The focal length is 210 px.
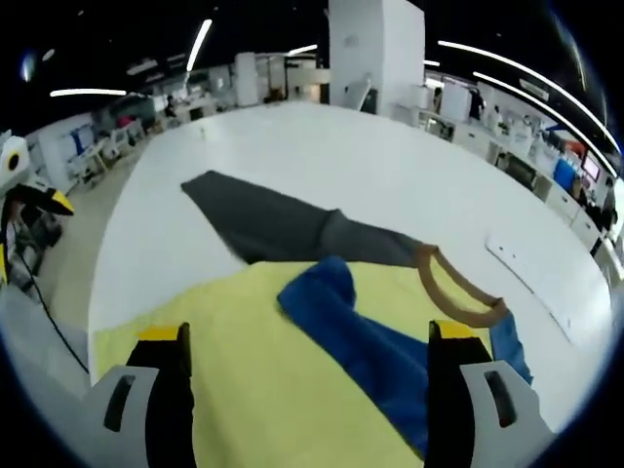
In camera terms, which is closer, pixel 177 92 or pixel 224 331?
pixel 224 331

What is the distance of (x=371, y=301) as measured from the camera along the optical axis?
18.8 centimetres

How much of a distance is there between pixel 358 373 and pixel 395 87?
290.4 cm

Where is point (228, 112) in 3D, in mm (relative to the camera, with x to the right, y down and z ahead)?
(-585, -895, 1243)

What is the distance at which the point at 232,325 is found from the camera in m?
0.17

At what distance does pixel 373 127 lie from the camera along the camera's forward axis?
0.73 metres

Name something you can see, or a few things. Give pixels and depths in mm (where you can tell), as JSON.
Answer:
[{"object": "brown collar", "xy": [463, 297], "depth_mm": 177}, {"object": "thin white strip", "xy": [536, 278]}, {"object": "blue sleeve", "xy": [361, 341], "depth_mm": 150}, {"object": "yellow cloth", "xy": [283, 409], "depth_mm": 115}]

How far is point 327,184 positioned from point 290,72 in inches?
231.37

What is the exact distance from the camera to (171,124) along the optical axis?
3980mm

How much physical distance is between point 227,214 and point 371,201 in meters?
0.23

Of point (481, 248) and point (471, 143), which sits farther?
point (471, 143)

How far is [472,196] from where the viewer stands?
1.148ft

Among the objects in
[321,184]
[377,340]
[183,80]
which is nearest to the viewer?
[377,340]

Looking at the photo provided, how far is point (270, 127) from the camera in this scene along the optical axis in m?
0.73

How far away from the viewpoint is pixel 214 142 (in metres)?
0.62

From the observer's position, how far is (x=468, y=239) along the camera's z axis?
0.826ft

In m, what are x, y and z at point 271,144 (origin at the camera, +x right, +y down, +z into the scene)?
(-0.106, -0.258, 0.548)

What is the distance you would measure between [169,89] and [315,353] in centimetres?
630.3
